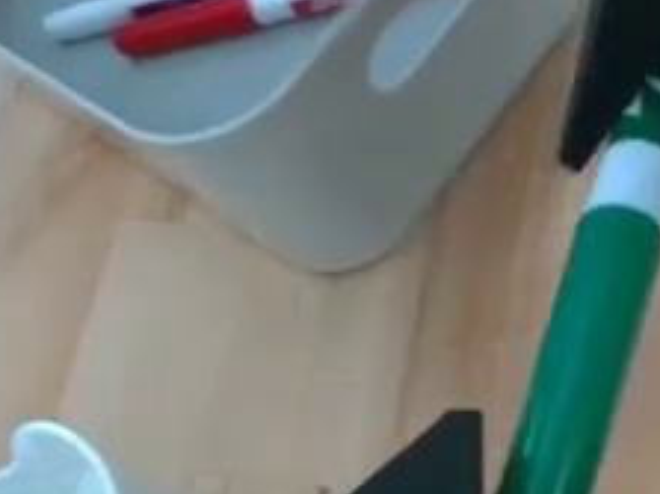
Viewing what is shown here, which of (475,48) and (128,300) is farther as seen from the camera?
(128,300)

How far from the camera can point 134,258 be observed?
0.289 metres

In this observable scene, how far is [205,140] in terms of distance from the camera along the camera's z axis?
0.617ft

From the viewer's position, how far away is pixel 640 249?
0.111m

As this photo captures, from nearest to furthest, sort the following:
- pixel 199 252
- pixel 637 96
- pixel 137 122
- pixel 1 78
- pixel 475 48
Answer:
1. pixel 637 96
2. pixel 475 48
3. pixel 199 252
4. pixel 137 122
5. pixel 1 78

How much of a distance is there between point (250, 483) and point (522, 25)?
0.134 meters

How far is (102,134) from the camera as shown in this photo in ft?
1.004

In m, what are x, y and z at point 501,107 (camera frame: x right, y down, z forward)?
(0.047, -0.037, 0.257)

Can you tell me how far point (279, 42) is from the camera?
30.0 centimetres

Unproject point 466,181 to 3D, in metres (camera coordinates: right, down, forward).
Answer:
(0.037, -0.017, 0.259)

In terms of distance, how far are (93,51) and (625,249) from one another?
249 millimetres

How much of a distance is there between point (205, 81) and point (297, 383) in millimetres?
104

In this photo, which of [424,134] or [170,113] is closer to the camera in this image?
[424,134]

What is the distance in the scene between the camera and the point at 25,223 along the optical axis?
310mm

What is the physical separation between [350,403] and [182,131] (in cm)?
10.4

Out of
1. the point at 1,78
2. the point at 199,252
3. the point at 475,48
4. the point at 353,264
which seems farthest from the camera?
the point at 1,78

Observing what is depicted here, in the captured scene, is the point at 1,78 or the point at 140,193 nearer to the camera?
the point at 140,193

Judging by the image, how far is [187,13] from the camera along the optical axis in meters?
0.306

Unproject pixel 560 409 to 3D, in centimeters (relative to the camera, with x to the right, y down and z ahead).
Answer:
(2.5, 1.8, 10.3)

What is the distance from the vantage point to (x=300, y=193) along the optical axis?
0.216 meters

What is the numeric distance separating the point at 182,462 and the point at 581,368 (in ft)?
0.551

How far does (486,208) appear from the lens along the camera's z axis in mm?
253

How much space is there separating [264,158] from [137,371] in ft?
0.317
